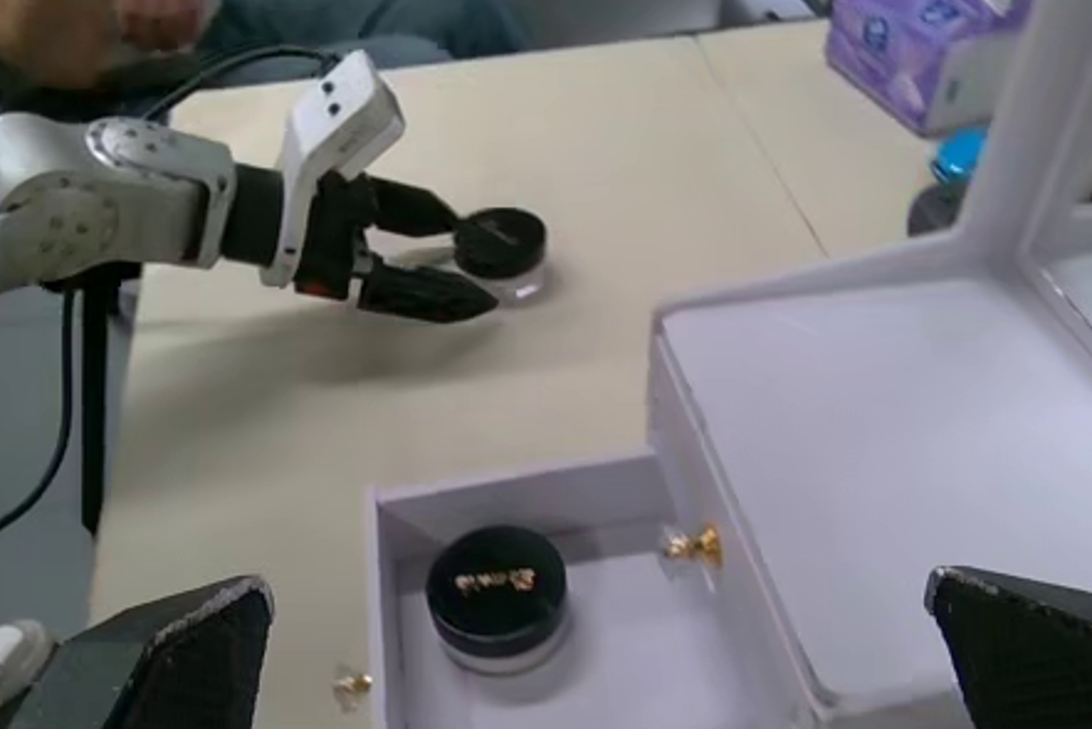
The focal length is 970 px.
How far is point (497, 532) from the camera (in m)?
0.36
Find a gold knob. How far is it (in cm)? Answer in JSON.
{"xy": [695, 547], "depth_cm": 30.2}
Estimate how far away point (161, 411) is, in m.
0.48
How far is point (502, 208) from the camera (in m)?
0.54
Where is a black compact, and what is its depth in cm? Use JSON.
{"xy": [497, 586], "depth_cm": 35.0}
